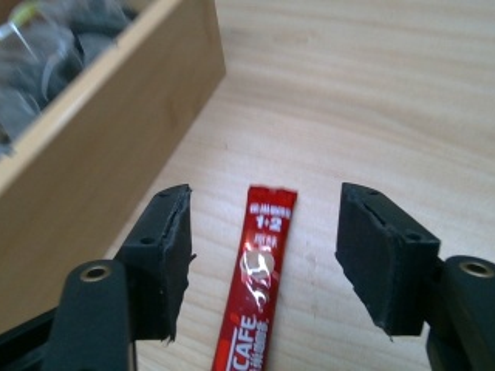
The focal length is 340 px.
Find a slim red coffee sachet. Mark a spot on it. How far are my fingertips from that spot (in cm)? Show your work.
Where the fingertips would meet: pixel (264, 205), depth ≈ 11.2 cm
Slim red coffee sachet: pixel (257, 286), depth ≈ 15.4 cm
Ahead = object depth - fingertip depth = 15.4 - 11.2 = 4.2 cm
Right of the fingertips ≈ 0.0 cm
Down from the fingertips ≈ 4.0 cm
Straight-line distance = sqrt(ahead^2 + right^2 + down^2) = sqrt(4.2^2 + 0.0^2 + 4.0^2) = 5.8 cm
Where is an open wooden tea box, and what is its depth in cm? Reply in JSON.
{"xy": [88, 147], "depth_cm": 14.8}
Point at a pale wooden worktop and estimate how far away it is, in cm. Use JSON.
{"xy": [413, 91], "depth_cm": 22.2}
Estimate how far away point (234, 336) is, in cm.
14.2
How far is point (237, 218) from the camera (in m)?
0.184
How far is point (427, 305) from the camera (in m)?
0.071
